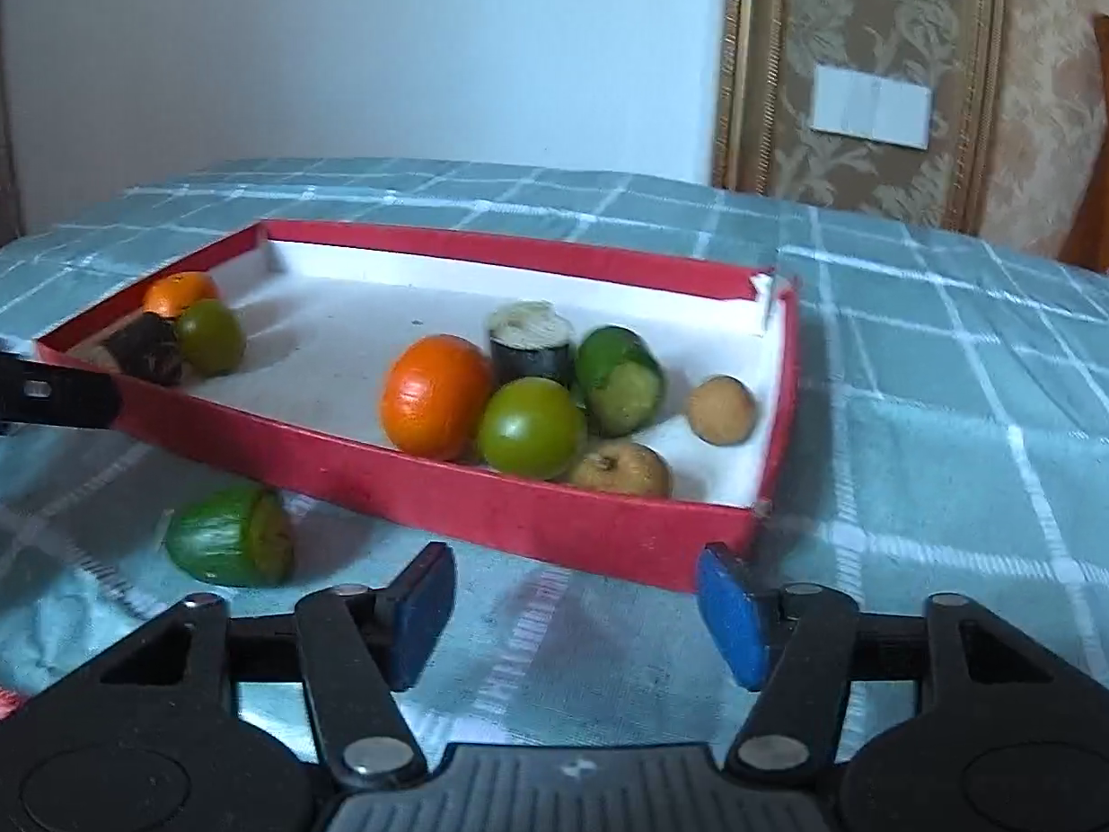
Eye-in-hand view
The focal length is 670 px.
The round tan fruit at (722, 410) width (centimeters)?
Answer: 2.7 centimeters
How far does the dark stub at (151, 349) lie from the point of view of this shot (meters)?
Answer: 0.247 meters
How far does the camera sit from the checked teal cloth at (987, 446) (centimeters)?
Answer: 26.2 centimeters
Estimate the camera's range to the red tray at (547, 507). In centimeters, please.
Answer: 18.0 centimeters
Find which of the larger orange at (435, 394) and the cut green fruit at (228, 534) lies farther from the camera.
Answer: the larger orange
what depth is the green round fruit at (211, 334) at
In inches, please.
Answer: 10.5 inches
